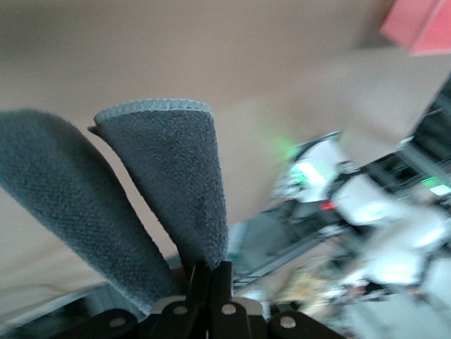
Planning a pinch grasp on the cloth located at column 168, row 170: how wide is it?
I'd say 3.8 cm.
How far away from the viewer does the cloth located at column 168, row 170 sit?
About 15.1 cm from the camera.
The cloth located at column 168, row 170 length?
It's about 6.9 cm long.
